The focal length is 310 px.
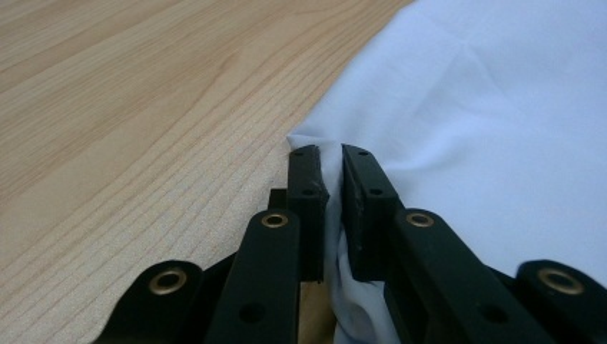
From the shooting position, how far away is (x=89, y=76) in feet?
0.458

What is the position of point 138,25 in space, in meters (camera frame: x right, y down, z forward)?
(-0.084, -0.075, 0.157)

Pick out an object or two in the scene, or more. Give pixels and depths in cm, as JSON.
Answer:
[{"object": "cloth", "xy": [329, 162], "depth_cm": 9.6}]

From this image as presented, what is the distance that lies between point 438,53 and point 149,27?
13.9 centimetres

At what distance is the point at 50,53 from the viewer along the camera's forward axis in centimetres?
14.6

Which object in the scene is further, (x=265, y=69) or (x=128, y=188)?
(x=265, y=69)

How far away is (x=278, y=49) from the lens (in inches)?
5.93

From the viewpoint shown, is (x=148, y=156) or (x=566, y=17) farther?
(x=566, y=17)

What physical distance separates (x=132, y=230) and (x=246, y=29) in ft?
0.362

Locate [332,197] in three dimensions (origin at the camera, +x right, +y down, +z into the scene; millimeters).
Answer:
(9, 8, 92)

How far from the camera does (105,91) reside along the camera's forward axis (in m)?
0.136

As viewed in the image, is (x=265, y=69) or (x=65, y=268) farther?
(x=265, y=69)

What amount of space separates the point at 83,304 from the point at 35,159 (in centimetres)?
6.2

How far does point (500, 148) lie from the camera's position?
113mm

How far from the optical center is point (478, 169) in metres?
0.106

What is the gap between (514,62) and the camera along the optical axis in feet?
0.439

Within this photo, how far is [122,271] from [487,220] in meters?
0.117

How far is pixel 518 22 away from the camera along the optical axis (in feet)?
0.466
